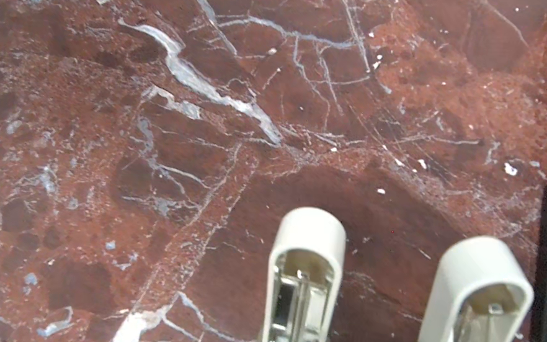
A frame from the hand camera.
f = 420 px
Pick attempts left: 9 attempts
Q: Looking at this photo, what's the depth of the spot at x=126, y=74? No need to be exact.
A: roughly 24 cm
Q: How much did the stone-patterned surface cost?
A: I can't tell that from a photo
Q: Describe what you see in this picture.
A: Two off-white, rounded pieces with metal parts inside reach in from the bottom edge over a reddish-brown, marble-like surface with pale veins and small white flecks.
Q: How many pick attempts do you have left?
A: 9 attempts
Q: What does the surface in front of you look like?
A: Reddish-brown, marble-like stone with pale veins
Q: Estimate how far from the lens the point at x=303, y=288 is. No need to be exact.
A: roughly 14 cm
